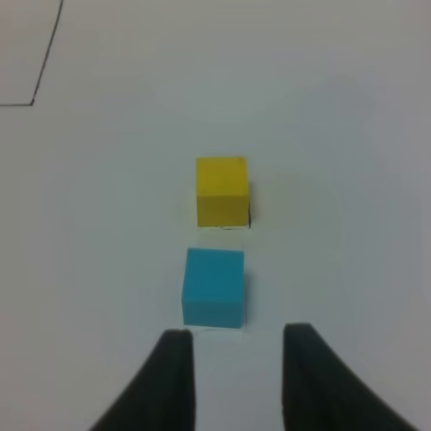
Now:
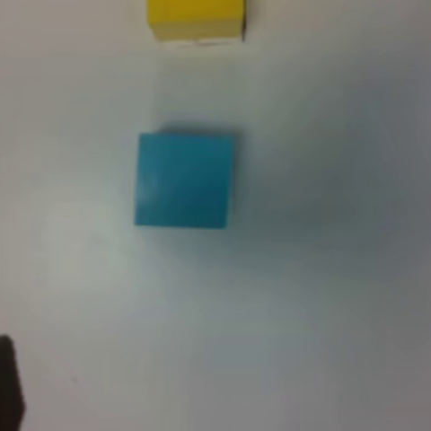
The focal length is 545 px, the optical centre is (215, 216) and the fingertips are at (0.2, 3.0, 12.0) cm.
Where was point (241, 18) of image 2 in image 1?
[247, 210]
